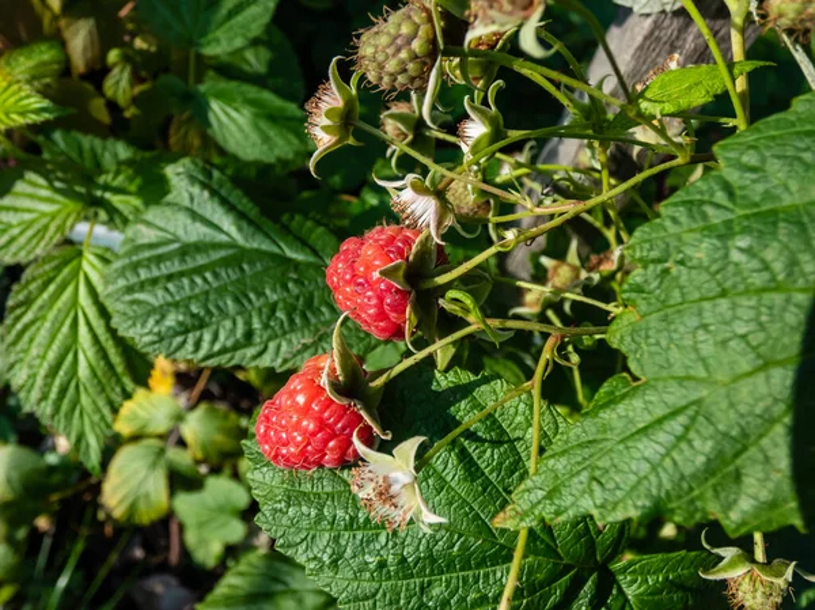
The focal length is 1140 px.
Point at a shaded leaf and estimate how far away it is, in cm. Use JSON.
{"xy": [223, 277], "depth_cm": 26.3}
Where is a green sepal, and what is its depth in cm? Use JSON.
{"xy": [352, 382], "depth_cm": 19.9}
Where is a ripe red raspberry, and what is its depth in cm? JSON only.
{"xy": [310, 424], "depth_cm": 19.8}
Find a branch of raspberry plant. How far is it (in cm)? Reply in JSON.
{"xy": [556, 222], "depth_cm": 18.6}
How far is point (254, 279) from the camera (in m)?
0.263
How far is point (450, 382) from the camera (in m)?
0.210
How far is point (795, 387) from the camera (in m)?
0.158
